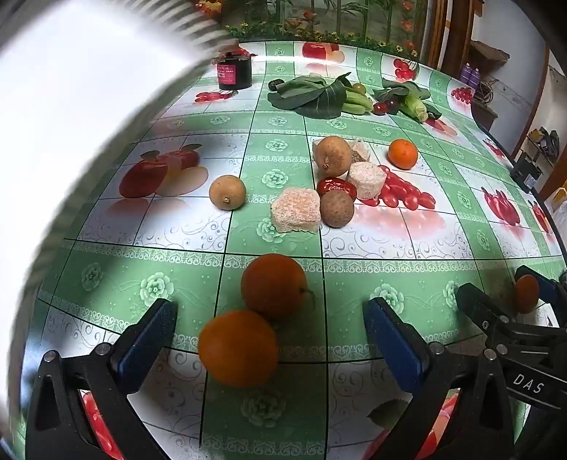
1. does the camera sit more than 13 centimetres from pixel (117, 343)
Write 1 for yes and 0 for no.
0
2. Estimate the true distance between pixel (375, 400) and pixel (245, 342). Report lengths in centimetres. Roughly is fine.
7
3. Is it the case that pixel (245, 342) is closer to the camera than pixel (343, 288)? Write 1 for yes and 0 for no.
1
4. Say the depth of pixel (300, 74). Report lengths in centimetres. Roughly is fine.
38
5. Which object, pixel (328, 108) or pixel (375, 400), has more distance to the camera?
pixel (328, 108)
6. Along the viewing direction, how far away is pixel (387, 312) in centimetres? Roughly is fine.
9
